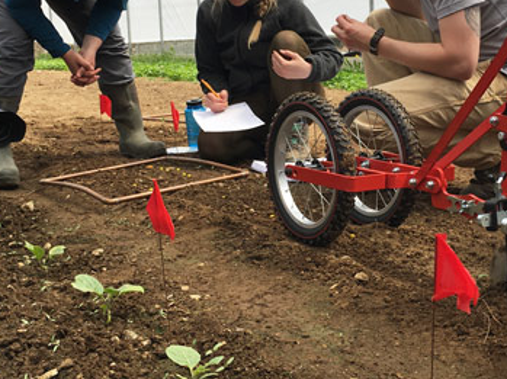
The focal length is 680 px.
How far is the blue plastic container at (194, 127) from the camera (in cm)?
422.7
